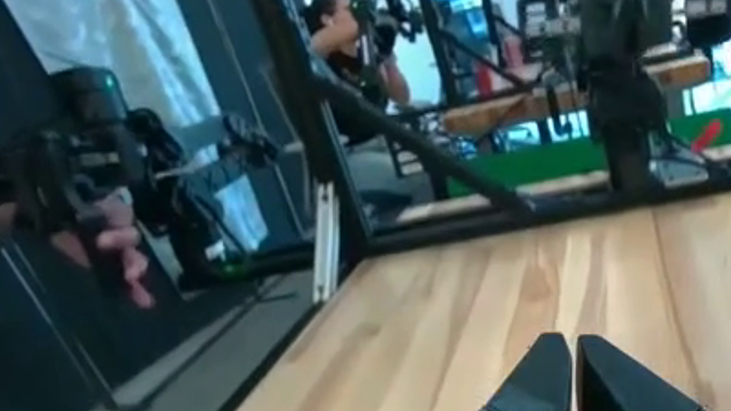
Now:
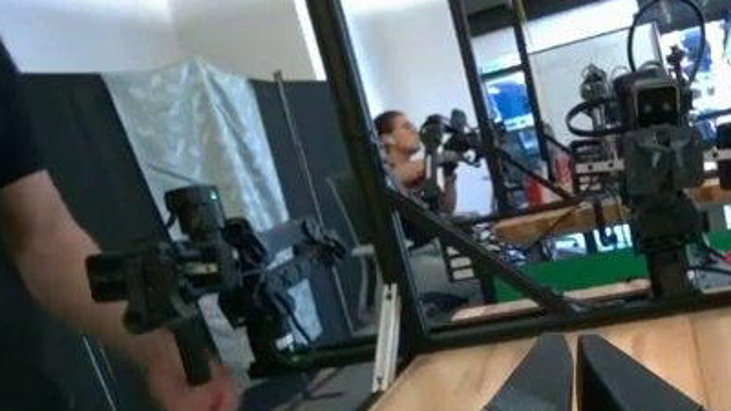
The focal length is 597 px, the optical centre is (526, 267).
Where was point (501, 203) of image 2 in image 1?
[449, 92]
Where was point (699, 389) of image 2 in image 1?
[664, 295]
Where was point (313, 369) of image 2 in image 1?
[256, 277]
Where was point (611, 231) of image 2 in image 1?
[566, 119]
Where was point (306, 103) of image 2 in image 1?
out of view
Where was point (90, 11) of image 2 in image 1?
out of view
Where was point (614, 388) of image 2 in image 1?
on the gripper
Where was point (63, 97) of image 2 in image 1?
out of view
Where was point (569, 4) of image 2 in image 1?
out of view
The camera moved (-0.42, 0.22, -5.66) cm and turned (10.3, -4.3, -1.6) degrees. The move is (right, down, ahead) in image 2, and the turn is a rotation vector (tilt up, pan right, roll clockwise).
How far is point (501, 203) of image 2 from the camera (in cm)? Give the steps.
Match in image 1: (449, 92)
Lens distortion: small
With the camera's turn undone = (449, 92) rotated by (-10.3, 4.3, 1.6) degrees = (499, 203)
Shift in x = 499 - 501 = -2 px, too small to triangulate
Estimated depth ~ 213.7 cm
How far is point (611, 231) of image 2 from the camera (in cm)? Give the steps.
Match in image 1: (566, 119)
Lens distortion: small
With the camera's turn undone = (566, 119) rotated by (-10.3, 4.3, 1.6) degrees = (612, 230)
Shift in x = 612 - 611 = 1 px, too small to triangulate
Estimated depth ~ 181.9 cm
